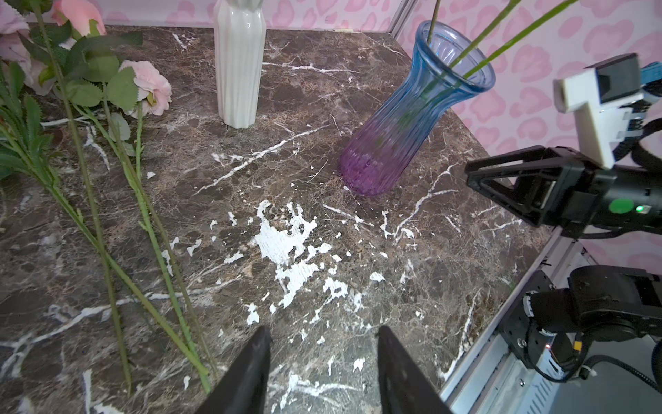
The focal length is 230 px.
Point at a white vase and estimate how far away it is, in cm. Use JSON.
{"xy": [240, 26], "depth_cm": 25.6}
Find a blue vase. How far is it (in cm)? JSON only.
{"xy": [380, 150], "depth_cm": 33.8}
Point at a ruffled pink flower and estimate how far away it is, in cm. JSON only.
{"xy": [152, 84], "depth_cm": 32.0}
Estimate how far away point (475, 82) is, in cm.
23.8
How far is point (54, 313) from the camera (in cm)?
21.9
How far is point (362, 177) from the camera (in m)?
0.379
